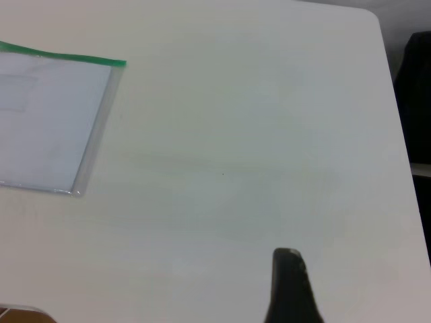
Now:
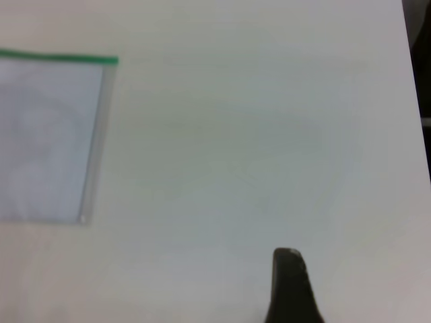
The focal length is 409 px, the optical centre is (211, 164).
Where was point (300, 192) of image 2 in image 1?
[288, 184]
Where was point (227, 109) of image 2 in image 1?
[223, 110]
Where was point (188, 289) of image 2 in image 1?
[174, 263]
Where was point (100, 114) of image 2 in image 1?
[104, 104]
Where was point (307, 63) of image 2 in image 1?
[297, 80]
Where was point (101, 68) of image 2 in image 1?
[109, 68]
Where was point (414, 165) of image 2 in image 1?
[395, 169]
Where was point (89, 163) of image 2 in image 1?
[88, 144]
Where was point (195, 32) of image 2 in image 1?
[198, 48]
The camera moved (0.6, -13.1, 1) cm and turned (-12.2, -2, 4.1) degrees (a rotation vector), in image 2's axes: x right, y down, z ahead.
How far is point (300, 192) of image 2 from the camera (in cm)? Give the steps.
Match in image 1: (288, 184)
Lens distortion: small
Corrected for the turn = (288, 184) rotated by (12.2, 2, -4.1) degrees = (302, 90)
Disparity in y = 90 − 192 = -102 px
Pixels from centre = 90 − 164 = -74 px
Depth = (focal length × move down − pixels from centre × move ahead) ÷ disparity = (409 × (-13.1) − (-74) × 1) ÷ (-102) = (-5357.9 − (-74)) ÷ (-102) = -5283.9 ÷ (-102) = 51.8 cm
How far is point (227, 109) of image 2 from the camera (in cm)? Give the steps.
Match in image 1: (223, 110)
Lens distortion: small
Corrected for the turn = (223, 110) rotated by (12.2, 2, -4.1) degrees = (231, 16)
Disparity in y = 16 − 109 = -93 px
Pixels from centre = 16 − 164 = -148 px
Depth = (focal length × move down − pixels from centre × move ahead) ÷ disparity = (409 × (-13.1) − (-148) × 1) ÷ (-93) = (-5357.9 − (-148)) ÷ (-93) = -5209.9 ÷ (-93) = 56.0 cm
